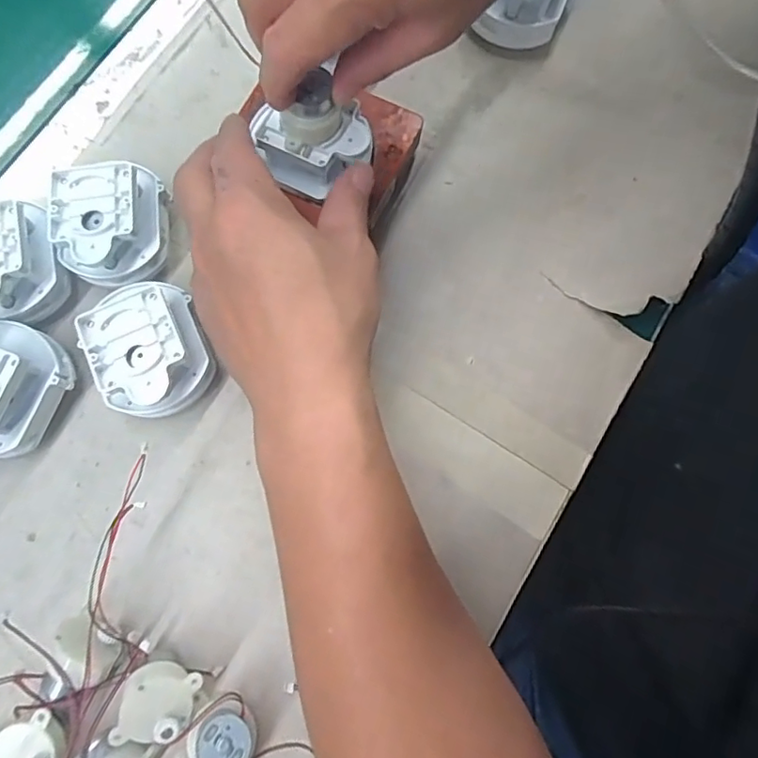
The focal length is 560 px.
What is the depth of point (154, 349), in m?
0.27
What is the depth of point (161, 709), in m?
0.25
